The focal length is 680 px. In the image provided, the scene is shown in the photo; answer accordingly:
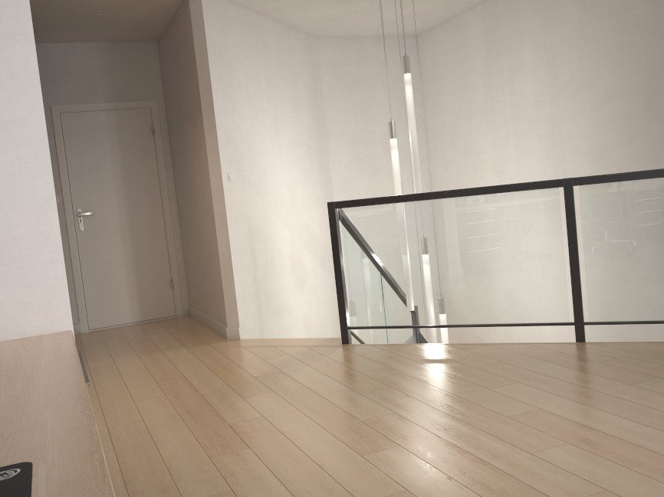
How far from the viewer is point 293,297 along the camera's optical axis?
6232 mm

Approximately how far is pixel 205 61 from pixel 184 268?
2312mm

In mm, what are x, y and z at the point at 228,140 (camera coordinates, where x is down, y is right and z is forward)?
(-851, -818, 5320)

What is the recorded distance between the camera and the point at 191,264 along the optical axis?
20.9 ft

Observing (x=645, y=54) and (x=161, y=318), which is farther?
(x=161, y=318)

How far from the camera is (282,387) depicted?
12.6ft

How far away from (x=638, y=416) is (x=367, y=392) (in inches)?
51.3

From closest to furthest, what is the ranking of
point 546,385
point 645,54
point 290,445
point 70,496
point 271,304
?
point 70,496
point 290,445
point 546,385
point 645,54
point 271,304

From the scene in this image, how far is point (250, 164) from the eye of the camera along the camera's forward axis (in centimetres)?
563

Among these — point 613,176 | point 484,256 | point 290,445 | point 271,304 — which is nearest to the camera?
point 290,445

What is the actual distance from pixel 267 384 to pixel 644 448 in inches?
80.9

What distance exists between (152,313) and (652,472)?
200 inches

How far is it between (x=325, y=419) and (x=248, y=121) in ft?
10.3

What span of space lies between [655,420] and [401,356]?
1.69m

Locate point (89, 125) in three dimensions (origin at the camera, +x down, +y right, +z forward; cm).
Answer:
(-115, -228, 630)

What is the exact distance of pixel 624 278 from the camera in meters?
4.08

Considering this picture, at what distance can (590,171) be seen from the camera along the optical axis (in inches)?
219

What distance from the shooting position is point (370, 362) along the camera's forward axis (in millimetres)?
4208

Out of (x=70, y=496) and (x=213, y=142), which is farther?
(x=213, y=142)

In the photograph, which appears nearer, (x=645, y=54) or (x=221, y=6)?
(x=645, y=54)

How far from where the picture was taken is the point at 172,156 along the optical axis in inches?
257

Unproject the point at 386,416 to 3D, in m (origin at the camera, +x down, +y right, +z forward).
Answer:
(0.79, 0.26, 3.20)

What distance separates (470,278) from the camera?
442 centimetres
